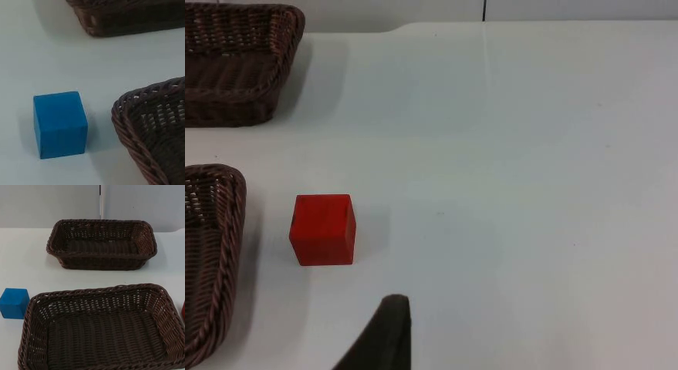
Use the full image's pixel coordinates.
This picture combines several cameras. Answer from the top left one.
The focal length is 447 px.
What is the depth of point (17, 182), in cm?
46.1
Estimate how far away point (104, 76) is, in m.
0.560
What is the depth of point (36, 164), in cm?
47.6
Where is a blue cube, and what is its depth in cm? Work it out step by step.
Pixel: (59, 125)
Opposite edges: (57, 93), (65, 156)
Apparent size = sqrt((65 - 57)**2 + (156 - 93)**2) = 64 px
Actual size ~ 6.8 cm
Depth = focal length * actual size / apparent size = 447 * 6.8 / 64 = 47.5 cm
